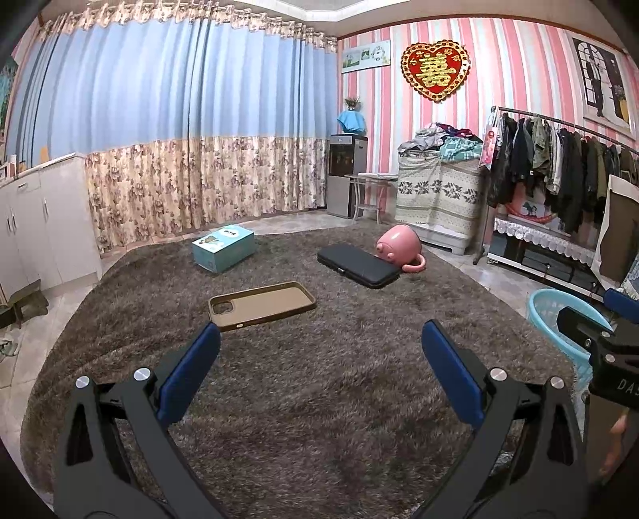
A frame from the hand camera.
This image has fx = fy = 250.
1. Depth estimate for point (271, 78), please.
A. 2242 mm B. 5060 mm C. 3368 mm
A. 2242 mm
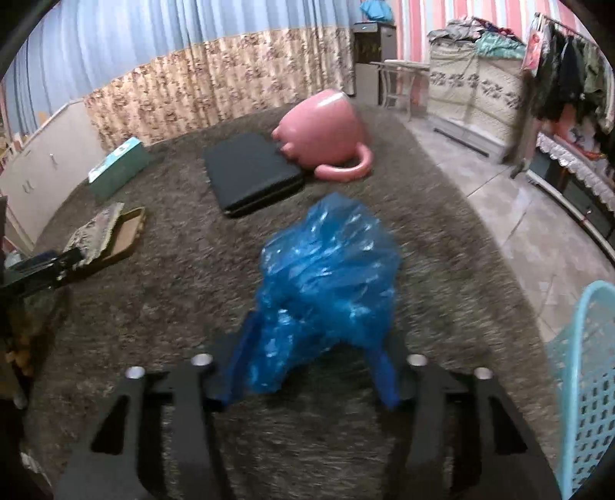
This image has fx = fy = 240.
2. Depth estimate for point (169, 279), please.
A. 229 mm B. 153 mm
B. 153 mm
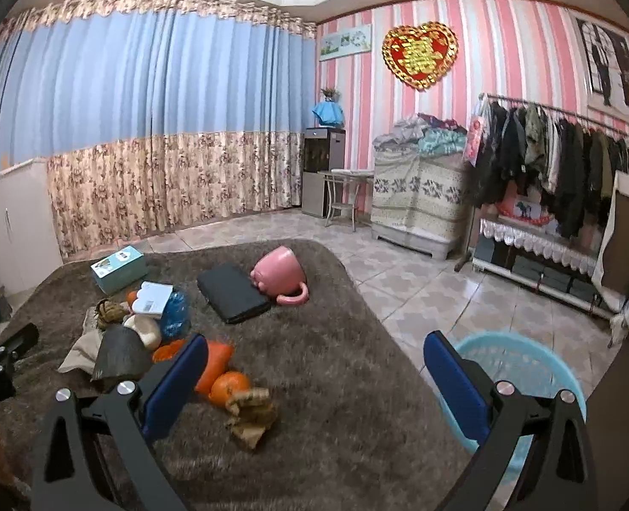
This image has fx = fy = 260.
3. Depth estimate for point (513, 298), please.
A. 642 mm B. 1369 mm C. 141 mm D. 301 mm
B. 1369 mm
